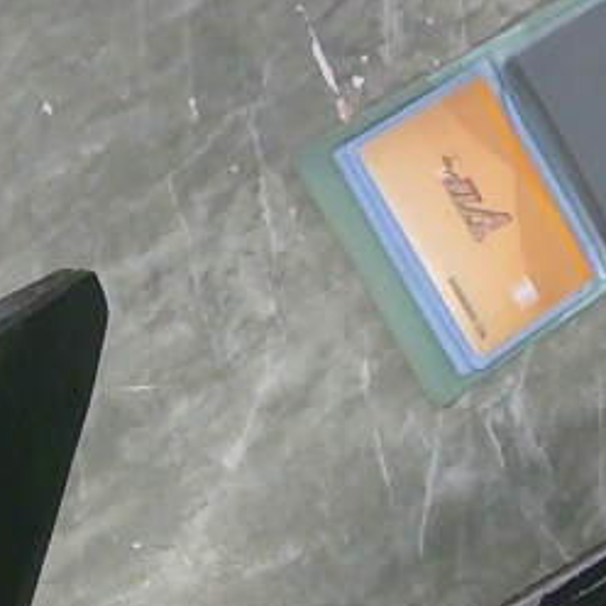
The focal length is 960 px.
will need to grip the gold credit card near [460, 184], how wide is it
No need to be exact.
Close to 5 centimeters.
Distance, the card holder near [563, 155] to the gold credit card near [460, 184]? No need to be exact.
About 4 centimeters apart.
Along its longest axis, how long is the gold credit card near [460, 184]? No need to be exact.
Probably 9 centimeters.
